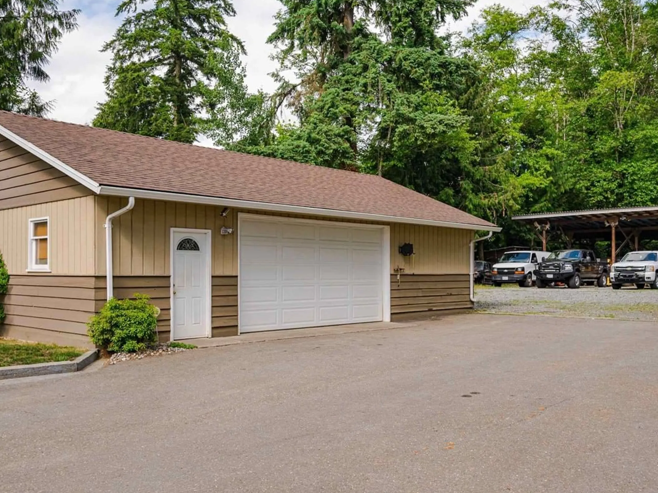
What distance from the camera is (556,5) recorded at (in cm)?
4292

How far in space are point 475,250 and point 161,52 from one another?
19.5 m

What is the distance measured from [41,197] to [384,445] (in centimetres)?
896

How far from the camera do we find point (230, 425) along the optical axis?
219 inches

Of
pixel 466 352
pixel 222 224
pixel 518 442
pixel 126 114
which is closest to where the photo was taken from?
pixel 518 442

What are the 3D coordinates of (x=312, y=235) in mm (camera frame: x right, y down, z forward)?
(-378, -234, 13760)

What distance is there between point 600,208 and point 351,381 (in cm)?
3582

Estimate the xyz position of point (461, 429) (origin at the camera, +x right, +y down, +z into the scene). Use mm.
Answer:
(1154, 1600, 5354)

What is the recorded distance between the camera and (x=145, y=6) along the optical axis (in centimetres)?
2982

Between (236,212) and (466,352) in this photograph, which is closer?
(466,352)

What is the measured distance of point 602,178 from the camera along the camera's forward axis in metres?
38.4

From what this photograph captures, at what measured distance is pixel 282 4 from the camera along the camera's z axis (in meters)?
27.5

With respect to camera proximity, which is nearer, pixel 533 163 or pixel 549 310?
pixel 549 310

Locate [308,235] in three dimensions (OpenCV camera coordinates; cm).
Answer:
(-45, -25, 1368)

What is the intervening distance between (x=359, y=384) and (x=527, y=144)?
34.7 meters

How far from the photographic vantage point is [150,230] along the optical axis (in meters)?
10.7

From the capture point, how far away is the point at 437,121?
79.3 feet

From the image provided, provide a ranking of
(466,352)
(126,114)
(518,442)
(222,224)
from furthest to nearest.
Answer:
(126,114) > (222,224) > (466,352) > (518,442)

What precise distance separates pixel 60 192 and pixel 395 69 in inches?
687

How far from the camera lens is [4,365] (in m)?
8.19

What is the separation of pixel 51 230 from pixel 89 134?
8.88ft

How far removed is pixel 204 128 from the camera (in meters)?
29.6

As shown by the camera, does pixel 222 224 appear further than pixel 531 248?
No
